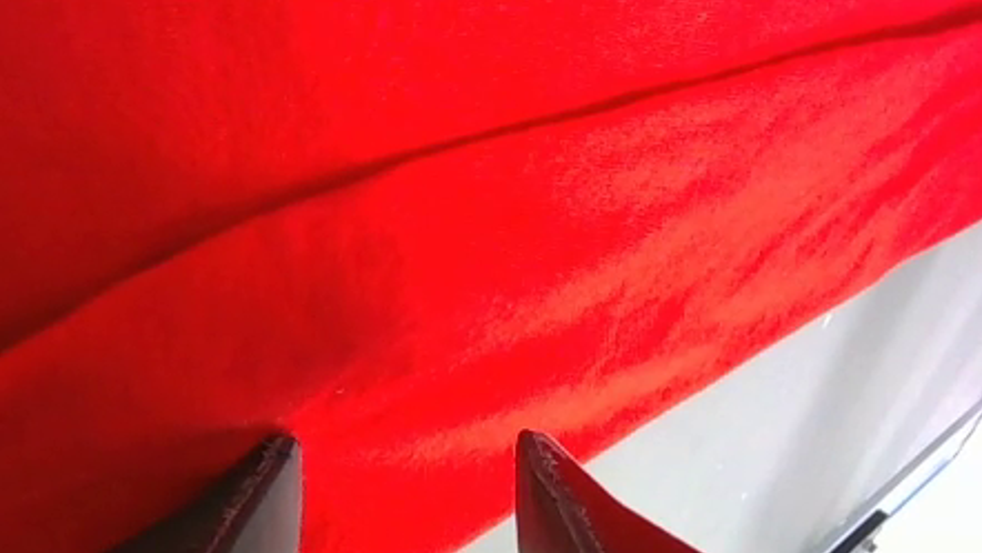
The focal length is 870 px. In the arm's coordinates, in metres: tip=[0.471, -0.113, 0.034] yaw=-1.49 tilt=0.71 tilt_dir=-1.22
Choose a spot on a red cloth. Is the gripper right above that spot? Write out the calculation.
Red cloth: at (343, 74)
Where the gripper would land: (367, 420)
Offset right in the image ≈ -0.001 m
Offset up in the image ≈ 0.065 m
Image right, in the arm's axes = (cos(yaw), sin(yaw)) = (cos(-1.49), sin(-1.49)) = (0.081, -0.997)
Image up, in the arm's axes = (-sin(yaw), cos(yaw)) = (0.997, 0.081)
Move = offset right * image right + offset up * image up = -0.001 * (0.081, -0.997) + 0.065 * (0.997, 0.081) = (0.065, 0.006) m
Target = tip + move = (0.471, -0.113) + (0.065, 0.006) = (0.536, -0.107) m
Length of the move = sqrt(0.065^2 + 0.006^2) = 0.065 m
Lined up (within 0.02 m)? 0.065 >= 0.02, so no
